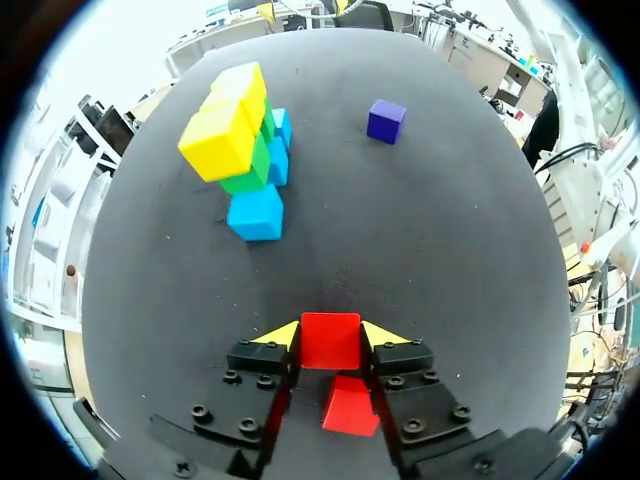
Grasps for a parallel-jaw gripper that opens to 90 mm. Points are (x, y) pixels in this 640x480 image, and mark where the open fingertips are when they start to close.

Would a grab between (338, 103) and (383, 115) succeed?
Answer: No

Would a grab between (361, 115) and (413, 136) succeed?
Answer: Yes

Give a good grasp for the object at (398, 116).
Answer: [[360, 119], [409, 136]]

